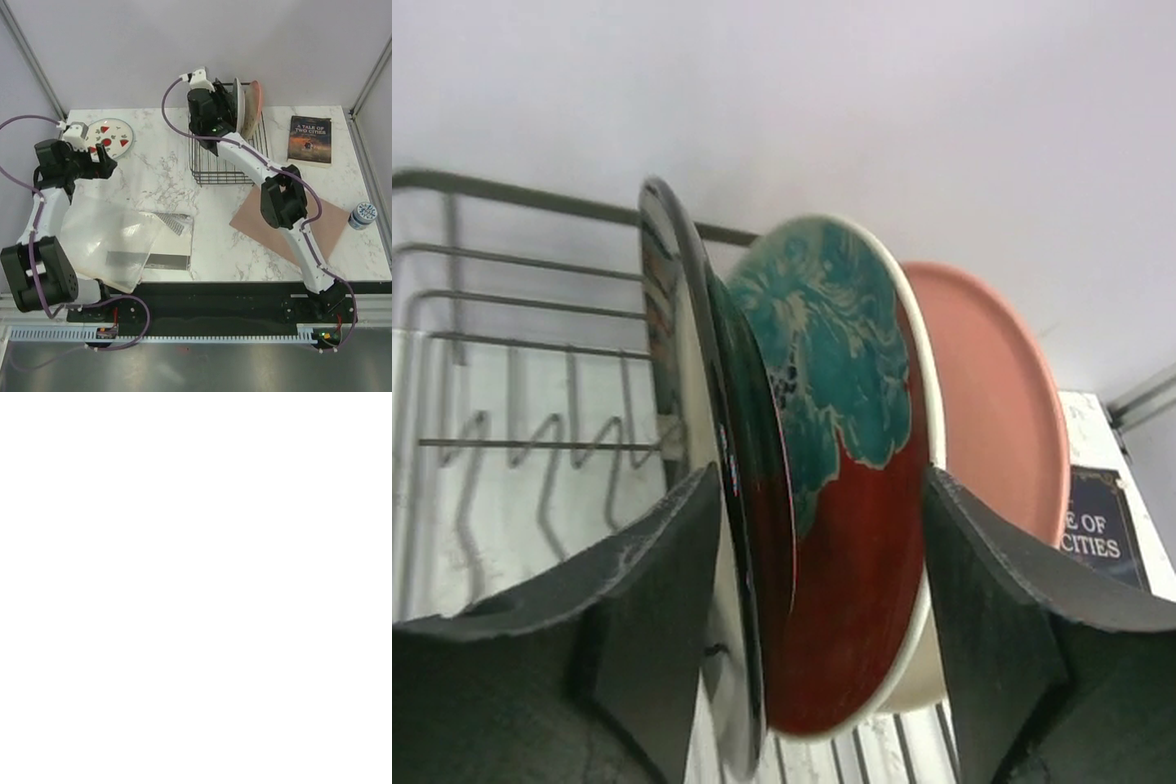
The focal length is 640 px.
Which of these two is further from the camera: point 955,258, the teal flower at 831,359? Return JSON.
=> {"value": "point 955,258"}
Let me know the depth of point 1101,131. Answer in cm. Return JSON.
=> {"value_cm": 31.9}
How distant is the teal flower at 831,359 from point 955,258? Answer in cm. Return JSON.
=> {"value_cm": 16.9}
I need to know: is point 1095,513 over 30cm from the camera? Return JSON.
=> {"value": true}
Depth reading at point 1062,278? Answer in cm. Return JSON.
=> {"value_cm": 43.7}
